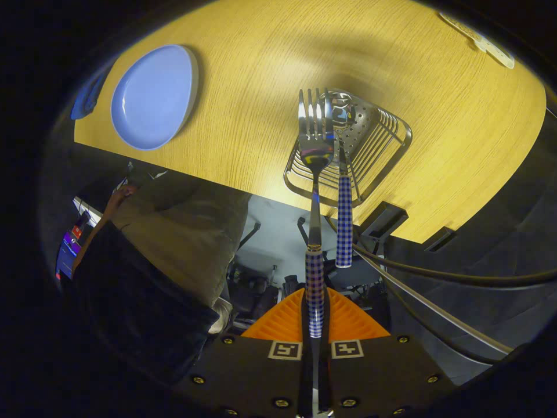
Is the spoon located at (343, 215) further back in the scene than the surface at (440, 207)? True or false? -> False.
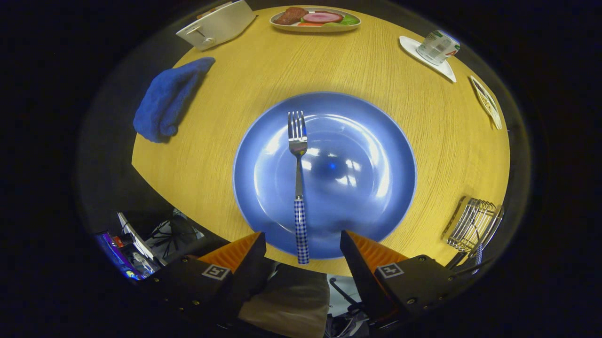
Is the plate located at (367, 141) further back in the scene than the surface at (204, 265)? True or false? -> True.
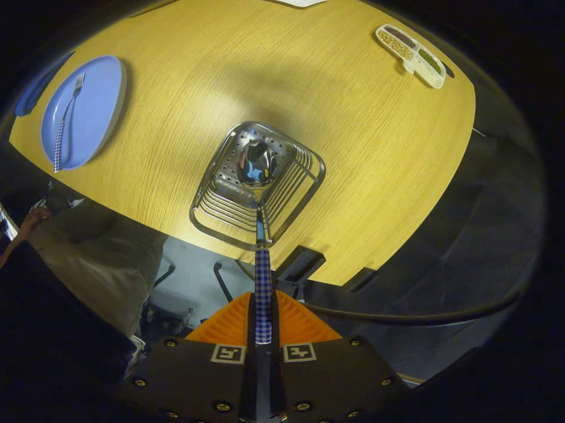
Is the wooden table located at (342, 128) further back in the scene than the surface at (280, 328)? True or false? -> True.
